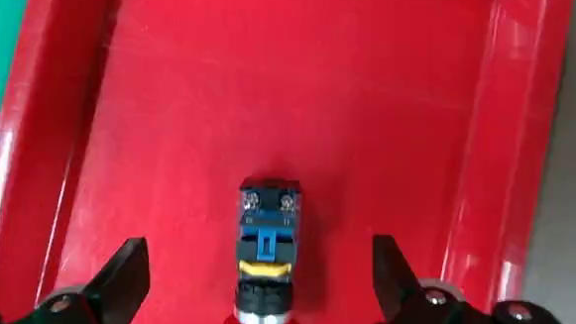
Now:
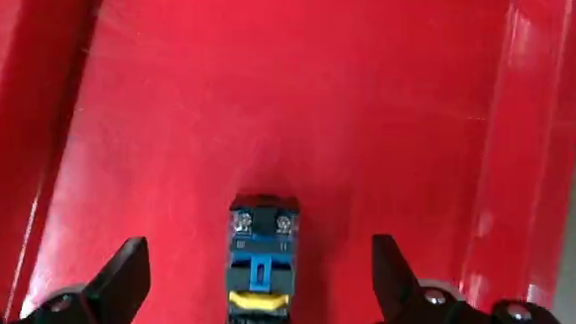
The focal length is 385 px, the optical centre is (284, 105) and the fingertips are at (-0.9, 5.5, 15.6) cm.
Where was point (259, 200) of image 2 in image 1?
[264, 183]
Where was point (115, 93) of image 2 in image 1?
[133, 85]
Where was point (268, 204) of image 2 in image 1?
[273, 185]
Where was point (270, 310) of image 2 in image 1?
[274, 277]
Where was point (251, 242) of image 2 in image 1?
[258, 217]
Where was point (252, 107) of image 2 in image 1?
[256, 99]
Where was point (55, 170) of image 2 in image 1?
[80, 157]
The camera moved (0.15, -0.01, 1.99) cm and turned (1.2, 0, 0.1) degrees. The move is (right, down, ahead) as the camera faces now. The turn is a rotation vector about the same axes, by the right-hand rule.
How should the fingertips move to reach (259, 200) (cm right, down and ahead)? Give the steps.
In image 1: (264, 183)
Lens distortion: small
With the camera's turn undone = (264, 183) rotated by (-1.2, 0, -0.1) degrees = (264, 191)
Shift in y = 191 - 200 = -9 px, too small to triangulate
Depth by eye ≈ 17.4 cm
Right of the camera = (x - centre x) * depth / focal length = (259 - 284) * 17.4 / 385 = -1.1 cm
Down from the camera = (y - centre y) * depth / focal length = (200 - 105) * 17.4 / 385 = 4.3 cm
From the fingertips = (right, down, depth) - fingertips = (-1.1, 4.3, 17.4) - (-0.9, 5.5, 15.6) = (-0.2, -1.2, 1.8) cm
Between the fingers? no
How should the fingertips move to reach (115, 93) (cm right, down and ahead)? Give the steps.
In image 1: (133, 85)
Lens distortion: small
With the camera's turn undone = (133, 85) rotated by (-1.2, 0, -0.1) degrees = (133, 93)
Shift in x = 133 - 115 = 18 px
Pixels from centre = 133 - 284 = -151 px
Depth = (focal length * move right - pixels from centre * move ahead) / shift = (385 * 0.15 - (-151) * 1.99) / 18 = (57.75 - (-300.49)) / 18 = 358.24 / 18 = 19.9 cm
Right of the camera = (x - centre x) * depth / focal length = (115 - 284) * 19.9 / 385 = -8.7 cm
Down from the camera = (y - centre y) * depth / focal length = (93 - 105) * 19.9 / 385 = -0.6 cm
From the fingertips = (right, down, depth) - fingertips = (-8.7, -0.6, 19.9) - (-0.9, 5.5, 15.6) = (-7.8, -6.1, 4.3) cm
Between the fingers? no
